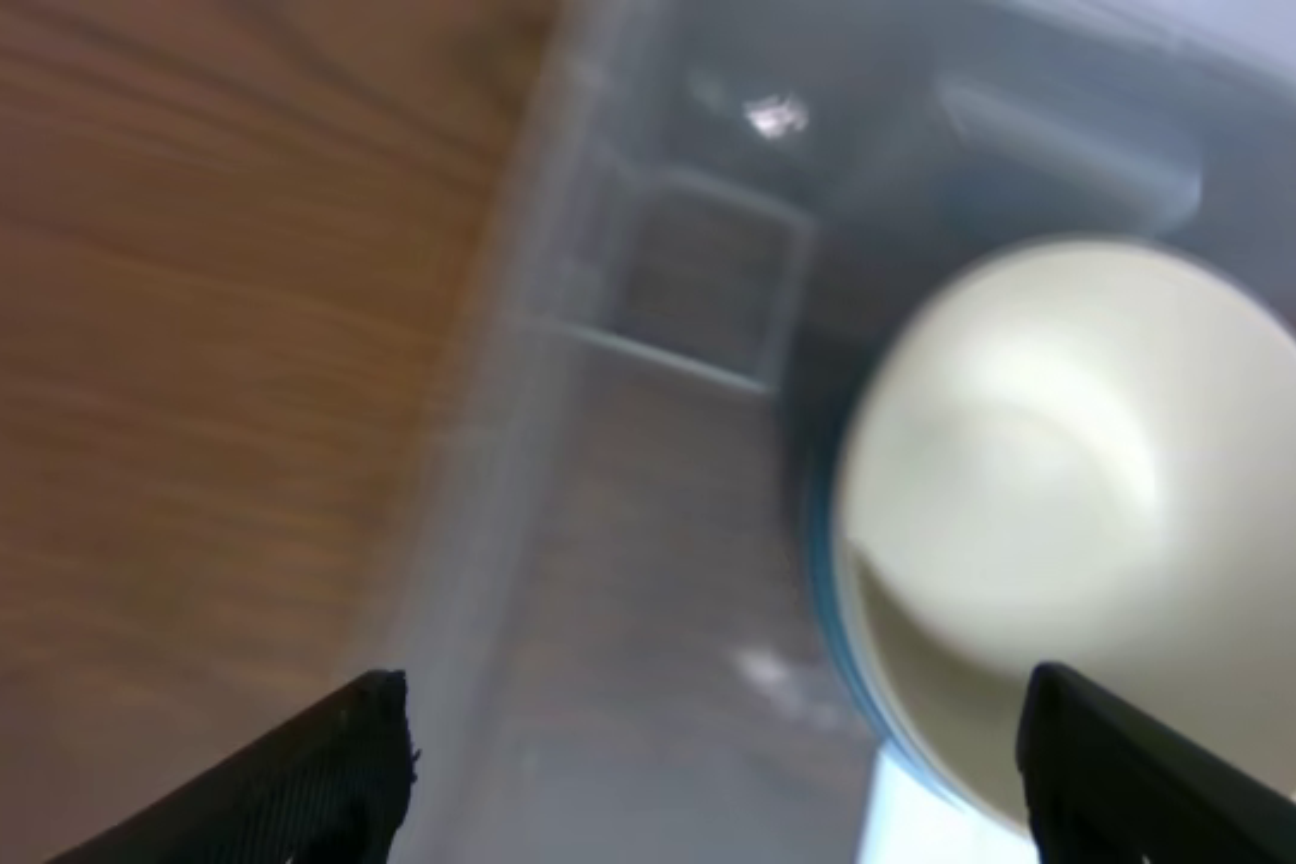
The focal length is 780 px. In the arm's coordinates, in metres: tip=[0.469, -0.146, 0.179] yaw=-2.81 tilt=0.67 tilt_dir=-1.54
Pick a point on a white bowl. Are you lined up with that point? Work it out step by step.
White bowl: at (1107, 517)
Going straight down, the gripper lands at: (573, 620)
Error right in the picture ≈ 0.183 m
Error up in the picture ≈ 0.038 m
Picture right, in the arm's axes = (cos(yaw), sin(yaw)) = (cos(-2.81), sin(-2.81)) = (-0.946, -0.326)
Picture up, in the arm's axes = (-sin(yaw), cos(yaw)) = (0.326, -0.946)
Move = error right × picture right + error up × picture up = 0.183 × (-0.946, -0.326) + 0.038 × (0.326, -0.946) = (-0.161, -0.096) m
Target = tip + move = (0.469, -0.146) + (-0.161, -0.096) = (0.308, -0.242) m
Distance to move = √((-0.161)² + (-0.096)²) = 0.187 m
Lined up (within 0.02 m)? 0.187 ≥ 0.02, so no
